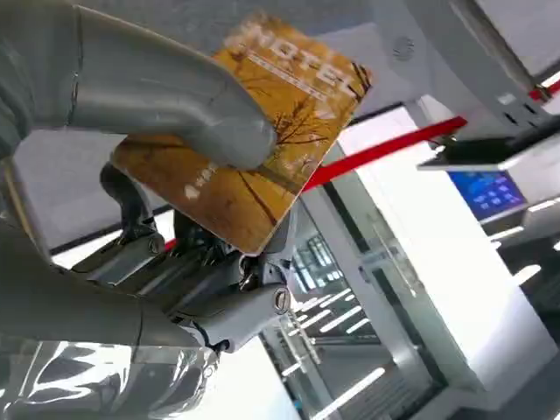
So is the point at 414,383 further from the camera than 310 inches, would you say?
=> no
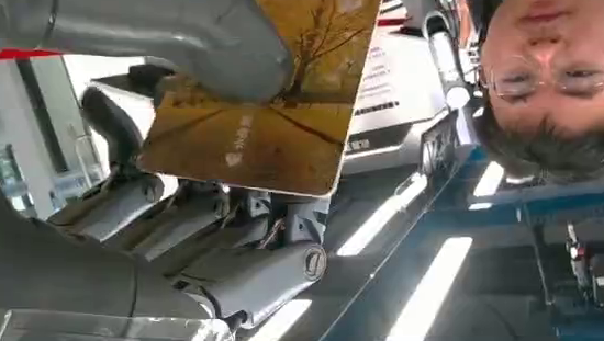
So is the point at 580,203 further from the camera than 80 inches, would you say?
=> yes
